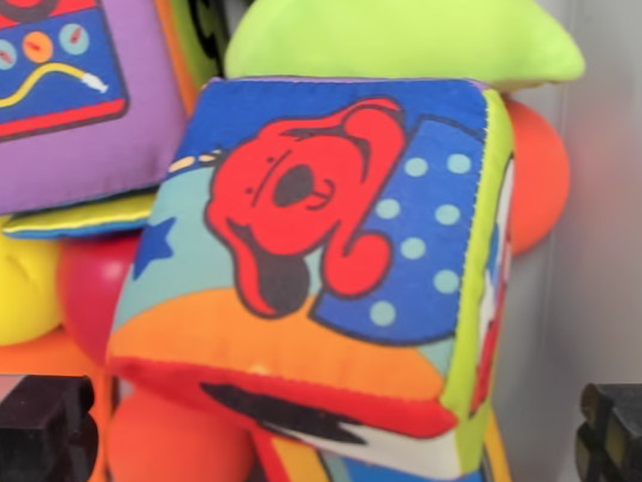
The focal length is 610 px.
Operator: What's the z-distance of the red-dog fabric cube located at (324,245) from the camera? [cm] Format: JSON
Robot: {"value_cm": 12.9}
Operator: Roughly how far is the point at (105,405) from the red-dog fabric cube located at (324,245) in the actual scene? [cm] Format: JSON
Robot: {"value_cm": 18.9}
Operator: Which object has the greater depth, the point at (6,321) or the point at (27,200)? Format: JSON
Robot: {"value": "point at (6,321)"}
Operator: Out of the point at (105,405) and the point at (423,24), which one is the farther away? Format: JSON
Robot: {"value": "point at (105,405)"}
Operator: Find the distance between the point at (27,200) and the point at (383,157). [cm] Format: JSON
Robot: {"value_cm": 11.4}
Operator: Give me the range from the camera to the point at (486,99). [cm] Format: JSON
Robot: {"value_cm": 13.9}
